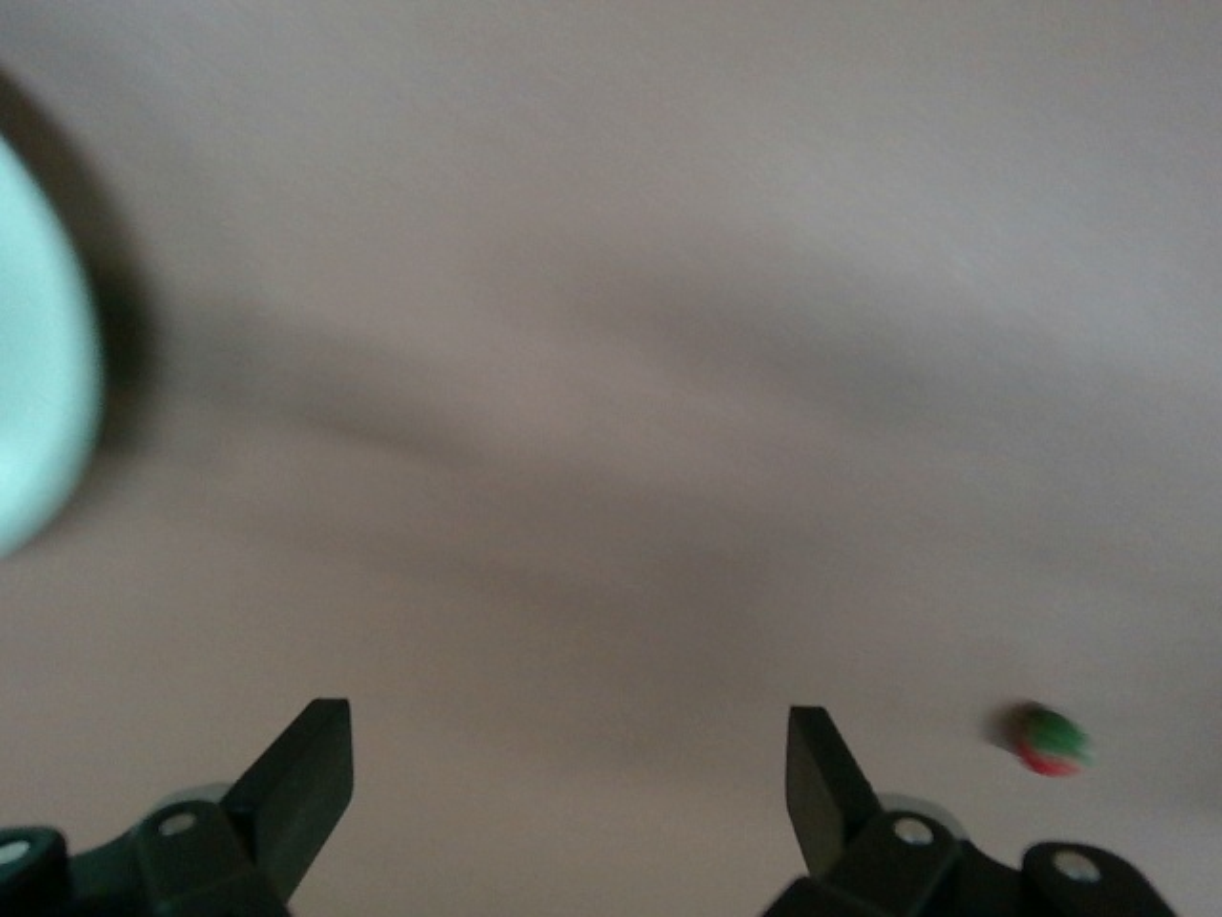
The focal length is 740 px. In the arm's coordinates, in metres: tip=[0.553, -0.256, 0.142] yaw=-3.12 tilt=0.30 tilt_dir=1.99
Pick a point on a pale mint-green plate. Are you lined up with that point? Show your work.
Pale mint-green plate: pixel (48, 329)
Where the gripper would land: (547, 491)
Error right in the image ≈ -0.161 m
Error up in the image ≈ 0.076 m
Image right, in the arm's axes = (cos(yaw), sin(yaw)) = (cos(-3.12), sin(-3.12)) = (-1.000, -0.022)
Image up, in the arm's axes = (-sin(yaw), cos(yaw)) = (0.022, -1.000)
Move = error right × image right + error up × image up = -0.161 × (-1.000, -0.022) + 0.076 × (0.022, -1.000) = (0.163, -0.072) m
New position = tip + move = (0.553, -0.256) + (0.163, -0.072) = (0.716, -0.328) m
Length of the move = √(0.163² + (-0.072)²) = 0.178 m
Lined up (within 0.02 m)? 0.178 ≥ 0.02, so no
